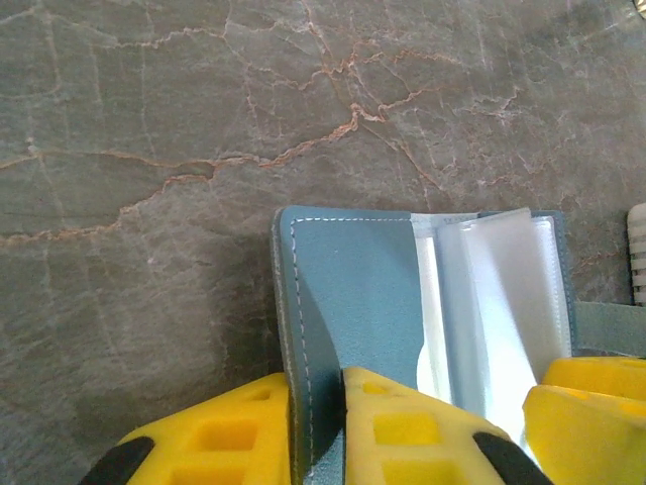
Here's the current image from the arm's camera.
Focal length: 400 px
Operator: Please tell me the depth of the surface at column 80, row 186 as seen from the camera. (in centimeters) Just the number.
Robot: 8.3
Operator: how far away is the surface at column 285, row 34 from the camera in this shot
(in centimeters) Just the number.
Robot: 11.7
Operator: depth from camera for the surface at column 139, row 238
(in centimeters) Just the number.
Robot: 8.8
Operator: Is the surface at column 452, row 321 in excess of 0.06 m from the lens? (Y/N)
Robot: Y.
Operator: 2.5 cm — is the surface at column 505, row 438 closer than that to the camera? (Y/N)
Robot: N.
